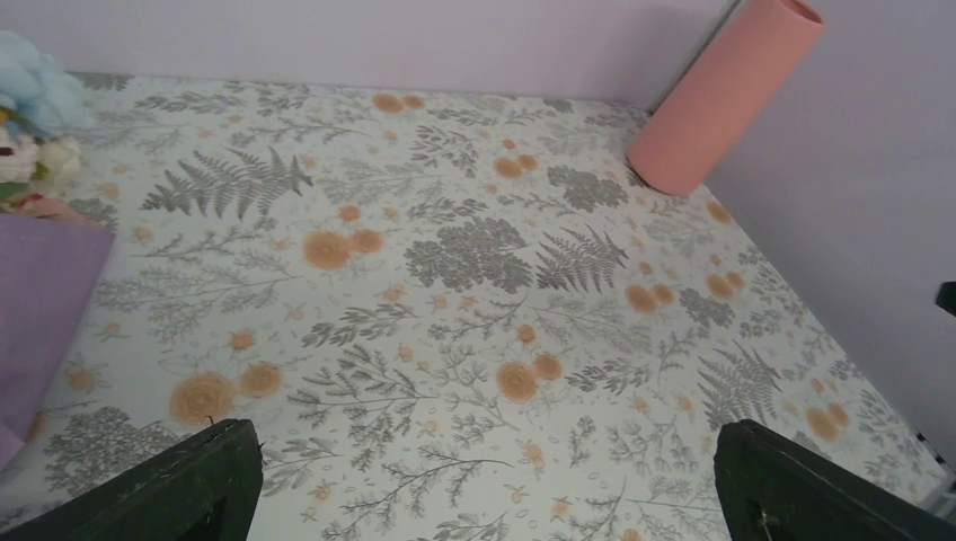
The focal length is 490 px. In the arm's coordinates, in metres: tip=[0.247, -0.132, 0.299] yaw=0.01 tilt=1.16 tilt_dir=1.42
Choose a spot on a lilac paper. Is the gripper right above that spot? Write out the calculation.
Lilac paper: pixel (54, 253)
Spot straight below the gripper: below the picture
Error right in the picture ≈ -0.223 m
Error up in the picture ≈ 0.179 m
Picture right, in the arm's axes = (cos(yaw), sin(yaw)) = (cos(0.01), sin(0.01)) = (1.000, 0.010)
Picture up, in the arm's axes = (-sin(yaw), cos(yaw)) = (-0.010, 1.000)
Move = error right × picture right + error up × picture up = -0.223 × (1.000, 0.010) + 0.179 × (-0.010, 1.000) = (-0.225, 0.177) m
Goal = tip + move = (0.247, -0.132) + (-0.225, 0.177) = (0.022, 0.045) m
Distance to move = √((-0.225)² + 0.177²) = 0.286 m
Lined up (within 0.02 m)? 0.286 ≥ 0.02, so no
